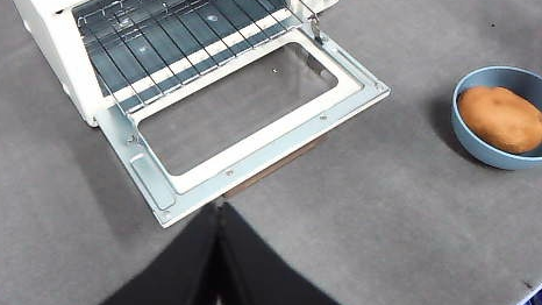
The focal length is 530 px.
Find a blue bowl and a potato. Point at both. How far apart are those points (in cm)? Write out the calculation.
Blue bowl: at (519, 80), depth ≈ 57.9 cm
Potato: at (499, 115), depth ≈ 54.2 cm
Offset in the image plane ≈ 5.6 cm
Depth offset = 57.9 − 54.2 = 3.7 cm
Distance = √(offset in the image plane² + depth offset²) = √(5.6² + 3.7²) = 6.7 cm
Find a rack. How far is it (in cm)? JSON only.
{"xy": [155, 40], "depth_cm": 65.7}
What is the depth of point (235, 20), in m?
0.680
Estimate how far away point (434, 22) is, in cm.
69.9
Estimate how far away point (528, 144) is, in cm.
54.0
